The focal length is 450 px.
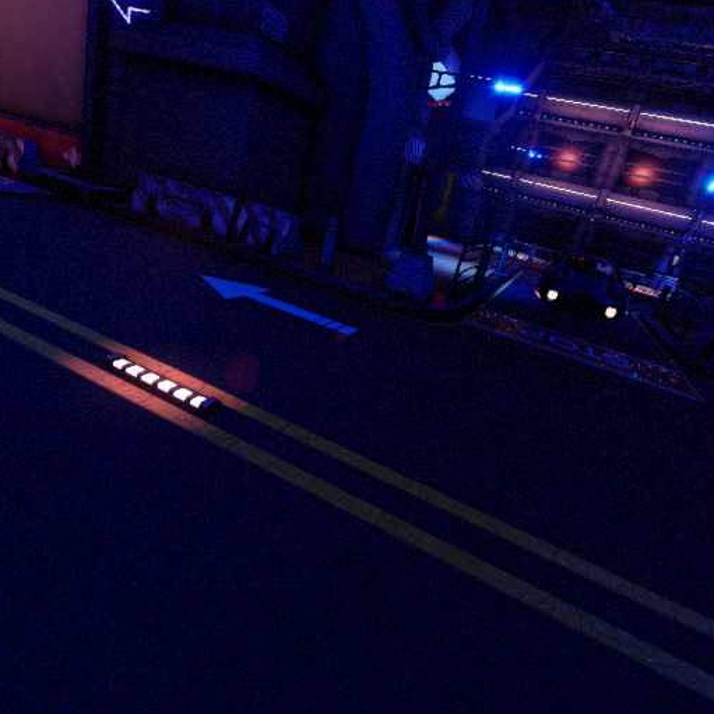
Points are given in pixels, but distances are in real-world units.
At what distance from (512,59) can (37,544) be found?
27.1 meters

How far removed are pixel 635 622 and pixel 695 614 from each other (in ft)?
1.76

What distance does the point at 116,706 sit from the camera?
191 cm

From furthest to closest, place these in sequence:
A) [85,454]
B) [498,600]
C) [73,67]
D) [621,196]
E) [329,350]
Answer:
[621,196], [73,67], [329,350], [85,454], [498,600]

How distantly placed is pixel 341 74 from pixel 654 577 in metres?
12.7

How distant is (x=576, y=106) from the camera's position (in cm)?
2371

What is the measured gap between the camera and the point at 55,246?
7241 millimetres

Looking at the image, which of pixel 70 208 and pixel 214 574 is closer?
pixel 214 574

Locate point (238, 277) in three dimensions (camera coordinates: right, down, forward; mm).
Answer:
(-2084, -1450, 7976)

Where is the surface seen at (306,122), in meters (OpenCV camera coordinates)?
(-1.36, -6.47, 11.84)

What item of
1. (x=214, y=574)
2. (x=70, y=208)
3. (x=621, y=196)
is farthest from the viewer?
(x=621, y=196)

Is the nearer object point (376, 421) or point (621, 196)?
point (376, 421)

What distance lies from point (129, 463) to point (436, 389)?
3.34 m

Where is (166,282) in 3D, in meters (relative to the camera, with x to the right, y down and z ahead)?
(-2.83, -1.14, 6.81)

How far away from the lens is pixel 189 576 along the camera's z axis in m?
2.48

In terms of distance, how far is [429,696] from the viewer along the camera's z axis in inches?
85.2

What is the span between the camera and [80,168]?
12961mm

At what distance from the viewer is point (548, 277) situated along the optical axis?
1079 cm

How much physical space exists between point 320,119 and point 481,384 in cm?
984

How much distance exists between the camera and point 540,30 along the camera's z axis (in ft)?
68.2

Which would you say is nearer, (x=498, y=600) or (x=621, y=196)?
(x=498, y=600)

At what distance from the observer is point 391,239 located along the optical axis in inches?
567

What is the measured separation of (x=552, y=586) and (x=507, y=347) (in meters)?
5.27
